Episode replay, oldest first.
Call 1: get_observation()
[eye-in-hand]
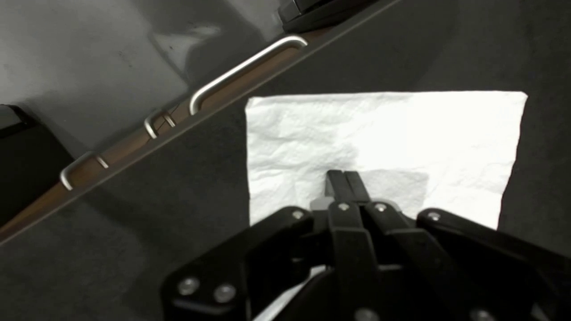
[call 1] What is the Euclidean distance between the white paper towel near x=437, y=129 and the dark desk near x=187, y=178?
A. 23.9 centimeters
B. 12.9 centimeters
B. 12.9 centimeters
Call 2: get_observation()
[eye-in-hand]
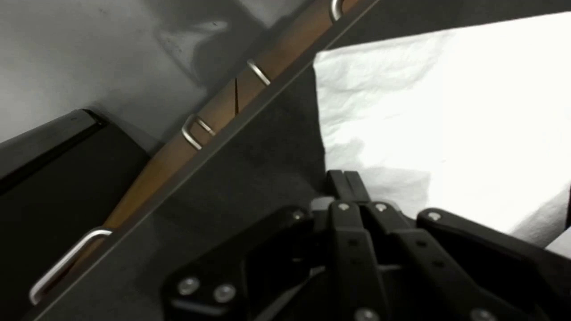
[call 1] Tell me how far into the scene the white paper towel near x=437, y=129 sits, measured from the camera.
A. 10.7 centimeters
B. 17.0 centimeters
B. 17.0 centimeters
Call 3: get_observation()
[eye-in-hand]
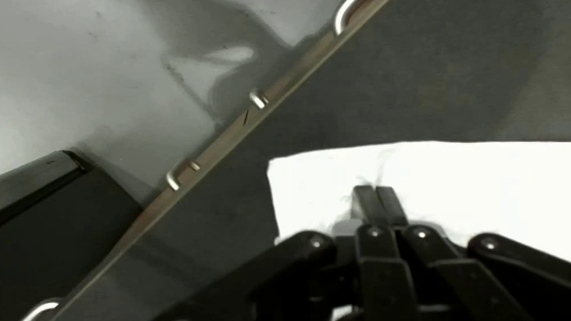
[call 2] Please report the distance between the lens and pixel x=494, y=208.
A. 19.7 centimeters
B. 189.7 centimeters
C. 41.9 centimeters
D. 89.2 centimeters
A. 19.7 centimeters
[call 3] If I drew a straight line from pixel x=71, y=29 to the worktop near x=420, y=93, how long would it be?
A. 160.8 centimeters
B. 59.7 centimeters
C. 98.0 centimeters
C. 98.0 centimeters
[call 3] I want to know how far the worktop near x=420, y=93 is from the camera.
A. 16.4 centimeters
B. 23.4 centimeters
A. 16.4 centimeters
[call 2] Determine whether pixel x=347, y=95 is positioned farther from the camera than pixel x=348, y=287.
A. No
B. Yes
B. Yes
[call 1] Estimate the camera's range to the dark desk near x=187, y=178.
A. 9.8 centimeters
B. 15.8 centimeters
B. 15.8 centimeters
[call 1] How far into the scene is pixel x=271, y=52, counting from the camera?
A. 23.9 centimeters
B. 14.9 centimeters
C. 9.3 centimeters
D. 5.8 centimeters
A. 23.9 centimeters
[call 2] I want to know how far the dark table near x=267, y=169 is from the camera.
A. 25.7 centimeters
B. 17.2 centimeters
B. 17.2 centimeters
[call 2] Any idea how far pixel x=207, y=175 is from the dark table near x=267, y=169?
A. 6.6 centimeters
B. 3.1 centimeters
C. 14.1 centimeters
B. 3.1 centimeters
